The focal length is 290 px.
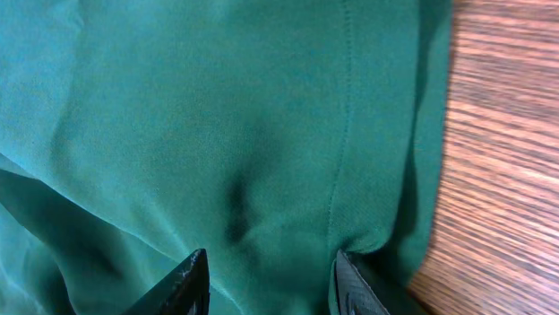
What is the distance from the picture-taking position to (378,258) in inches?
3.98

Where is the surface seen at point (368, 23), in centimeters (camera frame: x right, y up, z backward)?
(2.9, 4.4, -9.4)

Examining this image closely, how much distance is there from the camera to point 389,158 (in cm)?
9.4

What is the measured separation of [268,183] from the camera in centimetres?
10.9

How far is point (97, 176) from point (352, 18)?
13.0 cm

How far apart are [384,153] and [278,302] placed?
71 mm

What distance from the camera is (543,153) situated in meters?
0.08

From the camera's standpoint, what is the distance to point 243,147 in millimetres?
111

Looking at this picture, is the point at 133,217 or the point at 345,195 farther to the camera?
the point at 133,217

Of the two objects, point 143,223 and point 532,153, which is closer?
point 532,153

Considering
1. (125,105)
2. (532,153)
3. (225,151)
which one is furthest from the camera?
(125,105)

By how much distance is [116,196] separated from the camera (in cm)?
13.2

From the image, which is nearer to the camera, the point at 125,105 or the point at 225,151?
the point at 225,151

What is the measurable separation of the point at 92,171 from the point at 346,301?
12.6cm

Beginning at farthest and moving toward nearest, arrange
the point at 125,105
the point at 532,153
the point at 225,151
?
the point at 125,105 → the point at 225,151 → the point at 532,153

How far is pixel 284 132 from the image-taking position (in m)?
0.11

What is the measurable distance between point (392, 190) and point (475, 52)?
0.05m

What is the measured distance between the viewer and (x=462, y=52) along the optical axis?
8.4cm

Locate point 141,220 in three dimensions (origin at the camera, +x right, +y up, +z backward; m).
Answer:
(-0.061, -0.028, -0.128)

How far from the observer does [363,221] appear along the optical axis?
9.7 cm

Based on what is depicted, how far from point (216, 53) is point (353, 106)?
5.7cm

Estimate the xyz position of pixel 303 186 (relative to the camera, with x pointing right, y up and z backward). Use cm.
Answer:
(0.9, -1.0, -10.5)
